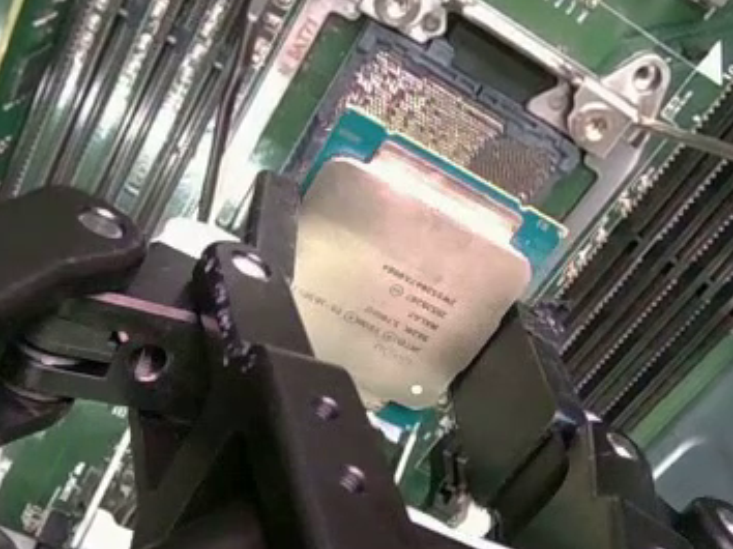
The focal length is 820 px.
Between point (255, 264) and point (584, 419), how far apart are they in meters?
0.056

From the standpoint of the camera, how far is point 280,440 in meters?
0.078

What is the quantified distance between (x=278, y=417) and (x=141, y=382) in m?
0.030

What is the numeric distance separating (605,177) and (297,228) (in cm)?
7.7

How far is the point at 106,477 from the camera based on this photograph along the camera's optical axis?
0.217 m

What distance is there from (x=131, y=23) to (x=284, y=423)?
110 mm

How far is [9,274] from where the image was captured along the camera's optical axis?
0.280 ft

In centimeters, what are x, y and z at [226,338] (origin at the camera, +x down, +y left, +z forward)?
(0.8, 1.7, 9.7)

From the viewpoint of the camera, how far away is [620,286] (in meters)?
0.188

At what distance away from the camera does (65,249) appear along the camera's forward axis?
9.4 centimetres

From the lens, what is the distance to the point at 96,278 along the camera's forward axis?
96 millimetres

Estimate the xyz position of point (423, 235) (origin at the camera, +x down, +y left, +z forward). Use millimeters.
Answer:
(-7, -10, 142)

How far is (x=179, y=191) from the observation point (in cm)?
17.7

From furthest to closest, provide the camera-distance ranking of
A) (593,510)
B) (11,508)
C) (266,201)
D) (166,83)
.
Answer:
(11,508) → (166,83) → (266,201) → (593,510)

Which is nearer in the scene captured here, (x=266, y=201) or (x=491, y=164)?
(x=266, y=201)

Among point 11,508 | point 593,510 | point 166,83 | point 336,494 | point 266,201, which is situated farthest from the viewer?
point 11,508

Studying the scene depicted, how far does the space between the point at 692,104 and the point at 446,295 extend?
69 millimetres

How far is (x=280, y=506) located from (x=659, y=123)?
0.120 m

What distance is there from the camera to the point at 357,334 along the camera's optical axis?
151mm

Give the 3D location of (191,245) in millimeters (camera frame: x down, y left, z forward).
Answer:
(-4, 26, 121)

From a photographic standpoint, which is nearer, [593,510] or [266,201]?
[593,510]

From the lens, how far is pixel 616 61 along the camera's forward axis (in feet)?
0.547

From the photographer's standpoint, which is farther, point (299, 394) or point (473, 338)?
point (473, 338)
